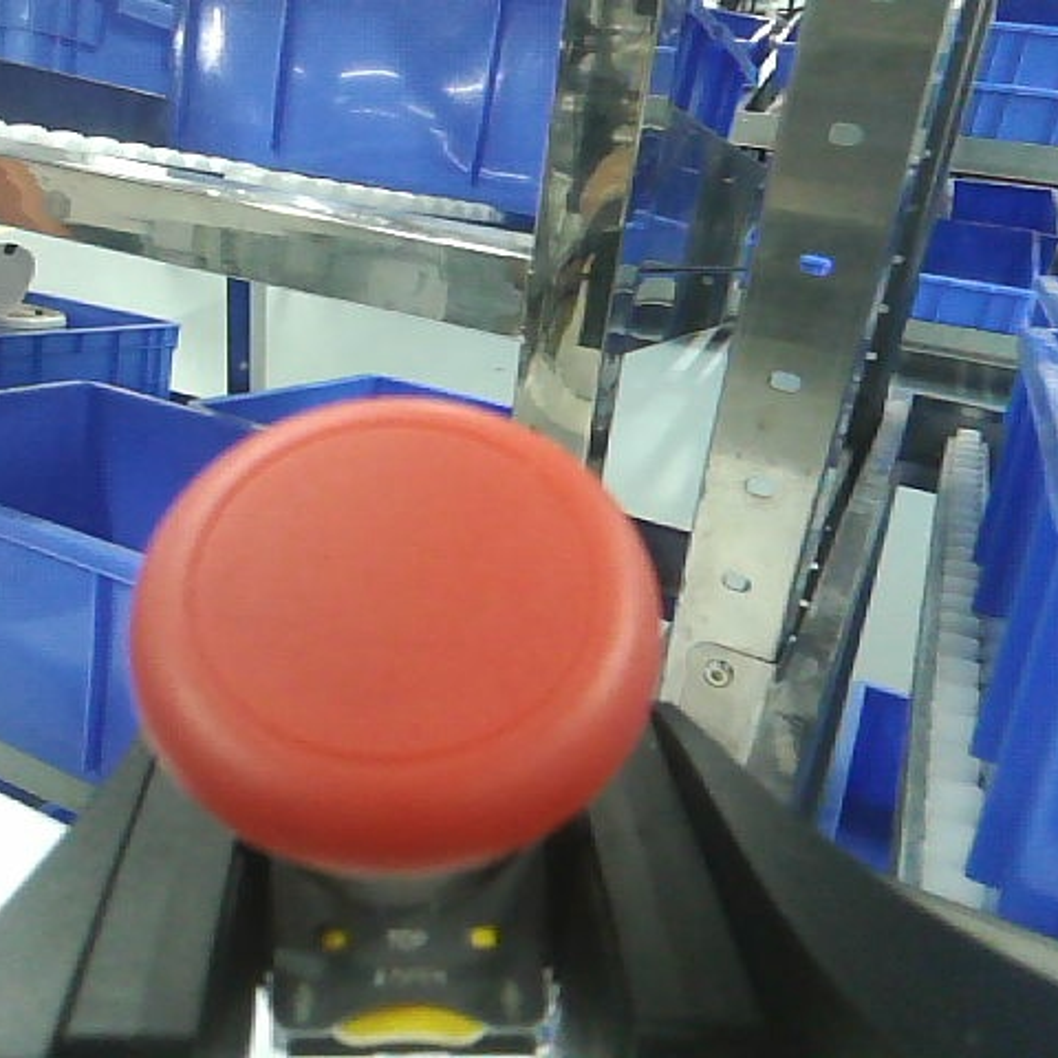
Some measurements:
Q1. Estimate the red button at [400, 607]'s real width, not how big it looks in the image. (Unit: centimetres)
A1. 3.7

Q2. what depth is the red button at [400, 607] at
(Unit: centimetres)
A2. 7.5

